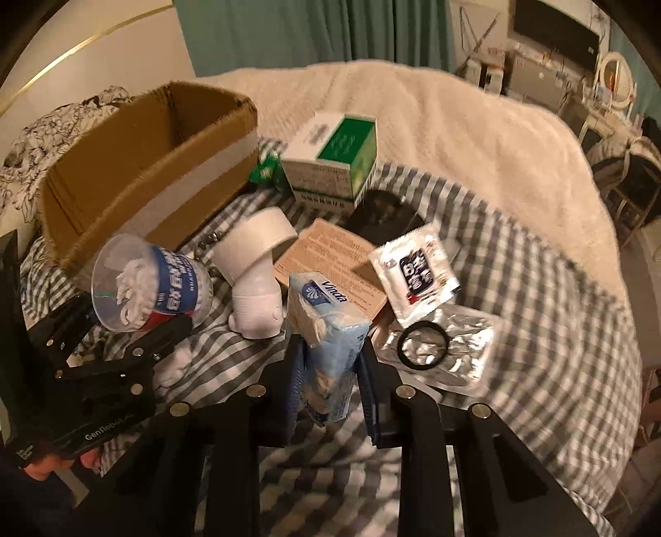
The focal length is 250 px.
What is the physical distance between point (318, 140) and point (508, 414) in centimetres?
28.7

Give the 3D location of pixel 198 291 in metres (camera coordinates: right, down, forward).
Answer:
(-0.096, 0.010, 0.168)

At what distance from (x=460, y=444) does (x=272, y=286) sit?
174 mm

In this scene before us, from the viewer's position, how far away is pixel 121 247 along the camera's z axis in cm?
11.5

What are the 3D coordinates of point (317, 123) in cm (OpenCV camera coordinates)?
(-1.4, -16.8, 24.2)

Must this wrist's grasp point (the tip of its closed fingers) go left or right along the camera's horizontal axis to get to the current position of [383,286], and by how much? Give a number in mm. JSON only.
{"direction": "right", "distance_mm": 37}

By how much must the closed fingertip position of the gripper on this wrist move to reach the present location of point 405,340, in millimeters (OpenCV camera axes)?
(54, 9, 46)

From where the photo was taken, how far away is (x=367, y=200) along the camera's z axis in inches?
8.94

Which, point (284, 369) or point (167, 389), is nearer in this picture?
point (284, 369)

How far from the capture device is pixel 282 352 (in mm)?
188

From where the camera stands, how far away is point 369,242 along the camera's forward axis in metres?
0.212

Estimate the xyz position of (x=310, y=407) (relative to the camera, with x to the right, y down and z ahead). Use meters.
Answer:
(-0.011, 0.071, 0.127)

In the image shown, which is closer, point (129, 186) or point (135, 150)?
point (129, 186)

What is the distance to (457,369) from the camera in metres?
0.150

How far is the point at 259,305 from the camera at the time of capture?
196 millimetres

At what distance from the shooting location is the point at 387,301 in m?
0.187

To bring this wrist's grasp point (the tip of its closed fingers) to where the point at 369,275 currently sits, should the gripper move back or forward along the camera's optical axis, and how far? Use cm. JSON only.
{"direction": "forward", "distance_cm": 6.4}

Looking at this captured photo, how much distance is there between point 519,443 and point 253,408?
8.3 centimetres

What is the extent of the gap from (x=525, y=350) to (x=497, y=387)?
3.8cm

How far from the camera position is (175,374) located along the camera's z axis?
0.524ft

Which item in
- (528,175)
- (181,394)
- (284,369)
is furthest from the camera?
(528,175)

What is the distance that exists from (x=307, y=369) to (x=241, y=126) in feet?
0.848

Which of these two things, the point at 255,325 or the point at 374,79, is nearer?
the point at 255,325

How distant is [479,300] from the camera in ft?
0.594

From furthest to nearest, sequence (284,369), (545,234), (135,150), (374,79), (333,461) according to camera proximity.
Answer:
(374,79) > (135,150) > (545,234) > (333,461) > (284,369)

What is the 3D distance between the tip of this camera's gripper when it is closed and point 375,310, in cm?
6.0

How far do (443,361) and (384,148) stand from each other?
28.9 centimetres
